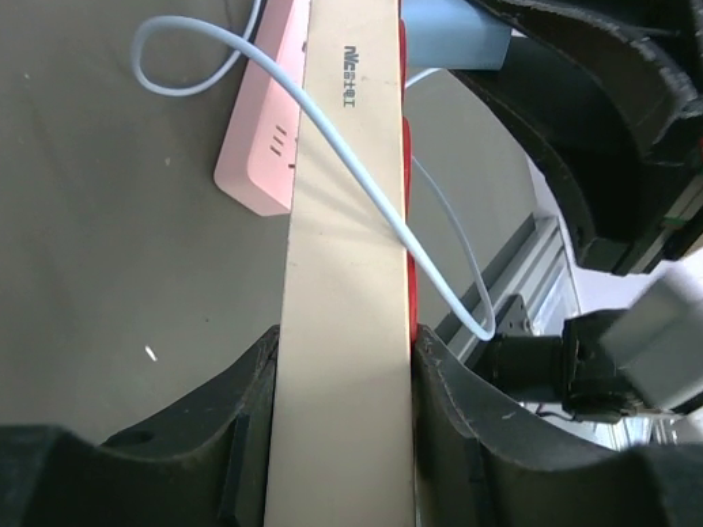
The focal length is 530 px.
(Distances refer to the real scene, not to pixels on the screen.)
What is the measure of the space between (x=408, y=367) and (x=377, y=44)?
0.321 ft

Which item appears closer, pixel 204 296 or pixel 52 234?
pixel 52 234

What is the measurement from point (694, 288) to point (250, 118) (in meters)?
0.212

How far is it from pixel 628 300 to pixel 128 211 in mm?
708

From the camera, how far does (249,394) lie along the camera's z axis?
9.4 centimetres

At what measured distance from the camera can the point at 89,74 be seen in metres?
0.224

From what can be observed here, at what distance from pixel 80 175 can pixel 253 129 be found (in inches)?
3.29

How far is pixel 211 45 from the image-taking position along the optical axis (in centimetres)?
27.9

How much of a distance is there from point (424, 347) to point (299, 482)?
0.042m

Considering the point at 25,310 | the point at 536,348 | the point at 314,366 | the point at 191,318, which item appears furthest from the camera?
the point at 536,348

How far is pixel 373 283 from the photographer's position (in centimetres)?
11.9

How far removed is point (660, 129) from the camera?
5.59 inches

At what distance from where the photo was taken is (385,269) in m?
0.121

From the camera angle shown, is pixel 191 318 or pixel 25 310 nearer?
pixel 25 310

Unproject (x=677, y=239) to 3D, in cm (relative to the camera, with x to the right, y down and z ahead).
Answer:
(10.7, -0.8, 17.5)

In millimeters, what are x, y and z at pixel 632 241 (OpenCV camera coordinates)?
(94, -7, 177)

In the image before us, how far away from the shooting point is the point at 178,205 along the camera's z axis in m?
0.254

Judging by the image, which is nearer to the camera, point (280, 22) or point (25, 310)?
point (25, 310)

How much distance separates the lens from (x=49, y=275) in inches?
8.01

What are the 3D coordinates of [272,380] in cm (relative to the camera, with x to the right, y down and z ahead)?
(-1.6, 2.4, 11.0)

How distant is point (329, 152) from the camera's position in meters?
0.137

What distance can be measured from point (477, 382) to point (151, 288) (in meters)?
0.179

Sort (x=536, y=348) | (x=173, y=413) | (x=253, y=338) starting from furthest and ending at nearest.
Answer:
(x=536, y=348), (x=253, y=338), (x=173, y=413)
